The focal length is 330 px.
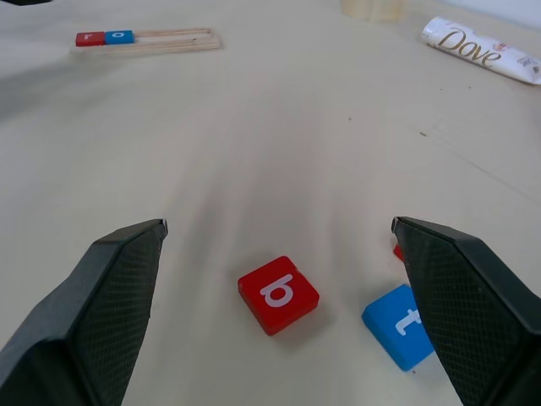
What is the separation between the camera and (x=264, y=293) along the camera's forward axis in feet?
0.546

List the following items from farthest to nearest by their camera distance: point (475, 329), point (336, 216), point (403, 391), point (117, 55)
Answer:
point (117, 55)
point (336, 216)
point (403, 391)
point (475, 329)

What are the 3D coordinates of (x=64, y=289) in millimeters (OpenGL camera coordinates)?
(-38, -16, -63)

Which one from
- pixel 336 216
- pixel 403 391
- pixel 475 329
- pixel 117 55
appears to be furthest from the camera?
pixel 117 55

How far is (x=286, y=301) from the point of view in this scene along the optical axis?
16.4 centimetres

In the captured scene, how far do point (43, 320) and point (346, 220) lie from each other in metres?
0.181

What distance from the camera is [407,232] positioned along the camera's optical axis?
0.096m

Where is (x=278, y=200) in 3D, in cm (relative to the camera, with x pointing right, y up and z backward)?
(0.9, 0.1, -22.4)

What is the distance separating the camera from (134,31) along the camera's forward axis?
402mm

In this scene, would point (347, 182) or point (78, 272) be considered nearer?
point (78, 272)

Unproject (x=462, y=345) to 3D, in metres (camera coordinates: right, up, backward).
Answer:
(0.042, -0.030, -0.070)

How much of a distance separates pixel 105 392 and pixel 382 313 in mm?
133

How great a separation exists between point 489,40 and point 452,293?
1.486 feet

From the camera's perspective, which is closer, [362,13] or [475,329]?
[475,329]

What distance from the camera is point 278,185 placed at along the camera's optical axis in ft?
0.766

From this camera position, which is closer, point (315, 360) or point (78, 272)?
point (78, 272)

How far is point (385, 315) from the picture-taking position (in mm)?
161

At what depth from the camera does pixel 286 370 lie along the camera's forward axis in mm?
150

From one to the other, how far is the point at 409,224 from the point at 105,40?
1.318 feet

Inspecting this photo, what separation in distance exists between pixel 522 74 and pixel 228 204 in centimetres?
37.4

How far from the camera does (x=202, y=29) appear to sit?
1.342 feet

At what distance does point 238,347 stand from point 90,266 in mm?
106

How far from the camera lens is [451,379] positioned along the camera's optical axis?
0.074 meters
